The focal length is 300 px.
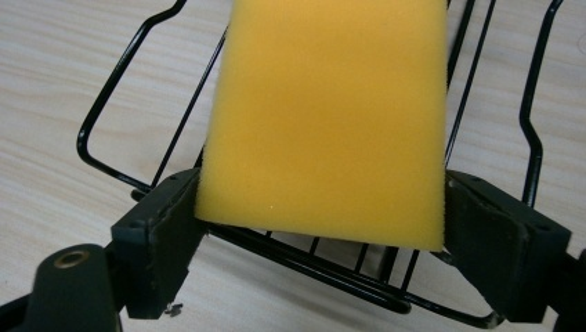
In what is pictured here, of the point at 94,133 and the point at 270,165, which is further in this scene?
the point at 94,133

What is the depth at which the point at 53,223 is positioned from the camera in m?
0.160

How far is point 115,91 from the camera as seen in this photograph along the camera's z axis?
0.579 ft

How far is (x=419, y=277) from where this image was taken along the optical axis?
0.453 ft

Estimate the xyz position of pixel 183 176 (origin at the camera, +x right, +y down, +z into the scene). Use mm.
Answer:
(-32, 3, 89)

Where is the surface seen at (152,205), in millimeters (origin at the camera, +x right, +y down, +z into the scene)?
(-34, 10, 72)

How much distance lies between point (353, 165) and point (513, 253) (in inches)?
1.61

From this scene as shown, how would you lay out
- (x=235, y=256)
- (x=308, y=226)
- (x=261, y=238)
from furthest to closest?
(x=235, y=256) → (x=261, y=238) → (x=308, y=226)

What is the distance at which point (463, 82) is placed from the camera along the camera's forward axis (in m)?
0.159

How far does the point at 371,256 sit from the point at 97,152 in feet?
0.516

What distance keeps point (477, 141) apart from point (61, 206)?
0.729 feet

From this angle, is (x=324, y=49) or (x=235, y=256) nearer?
(x=324, y=49)

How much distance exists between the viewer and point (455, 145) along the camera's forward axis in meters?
0.152

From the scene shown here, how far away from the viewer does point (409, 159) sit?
3.24 inches

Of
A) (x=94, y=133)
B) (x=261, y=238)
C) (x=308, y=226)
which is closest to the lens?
(x=308, y=226)

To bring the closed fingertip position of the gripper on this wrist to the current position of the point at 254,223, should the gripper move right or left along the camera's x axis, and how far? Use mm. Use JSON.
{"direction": "left", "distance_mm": 19}

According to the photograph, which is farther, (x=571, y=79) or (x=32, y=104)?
(x=32, y=104)

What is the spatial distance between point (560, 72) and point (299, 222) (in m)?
0.170

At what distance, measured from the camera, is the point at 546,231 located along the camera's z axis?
0.199ft

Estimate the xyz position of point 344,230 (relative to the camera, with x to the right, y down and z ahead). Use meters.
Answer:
(0.014, 0.018, 0.083)

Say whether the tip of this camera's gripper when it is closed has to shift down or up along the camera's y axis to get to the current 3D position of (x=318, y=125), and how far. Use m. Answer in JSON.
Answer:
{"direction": "up", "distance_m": 0.018}

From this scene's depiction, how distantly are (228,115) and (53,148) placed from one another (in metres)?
0.147

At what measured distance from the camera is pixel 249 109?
3.32 inches

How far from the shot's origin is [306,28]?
8.4 cm

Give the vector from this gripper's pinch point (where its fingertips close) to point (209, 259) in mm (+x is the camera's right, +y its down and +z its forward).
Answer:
(-50, 40, 36)

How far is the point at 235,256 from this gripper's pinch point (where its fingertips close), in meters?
0.064

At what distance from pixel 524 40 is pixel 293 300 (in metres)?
0.184
